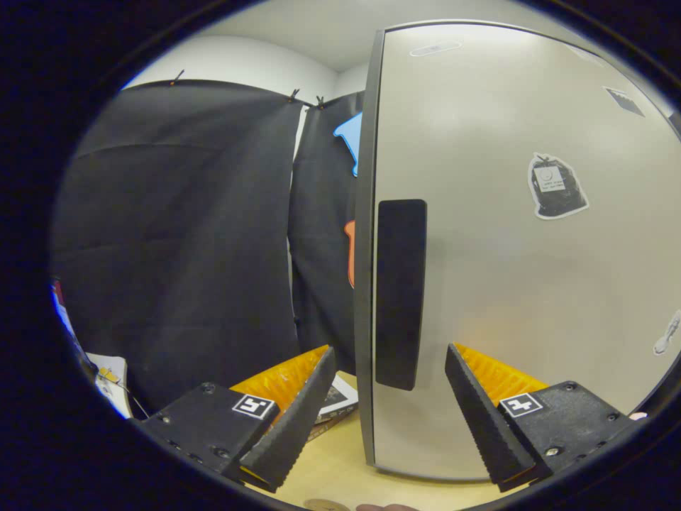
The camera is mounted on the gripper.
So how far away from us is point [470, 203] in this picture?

It's about 12.8 cm away.

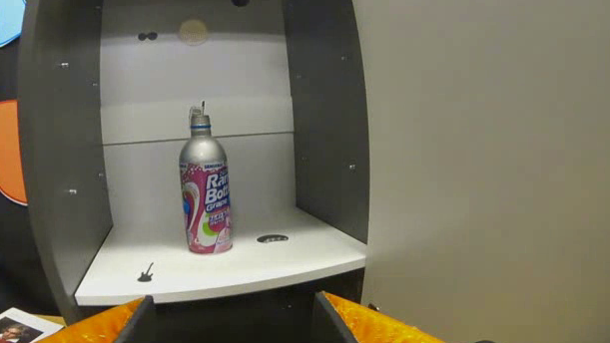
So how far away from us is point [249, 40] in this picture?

It's about 56.0 cm away.

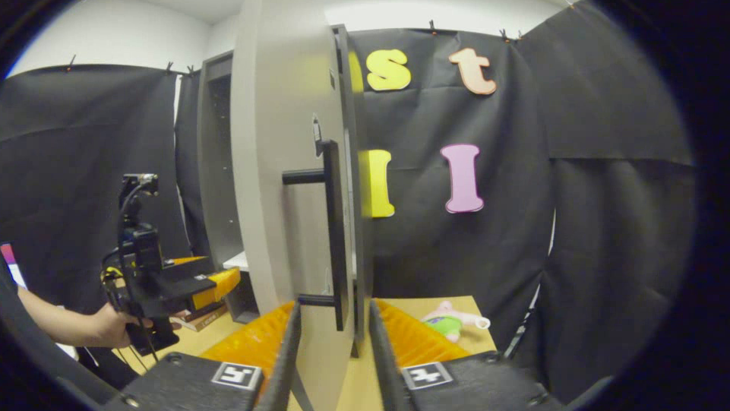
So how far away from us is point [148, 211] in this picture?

It's about 64.1 cm away.

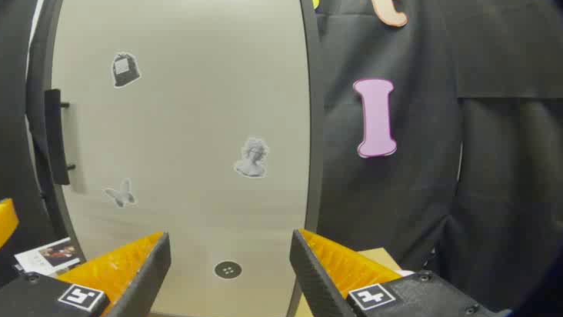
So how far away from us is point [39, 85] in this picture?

It's about 65.2 cm away.

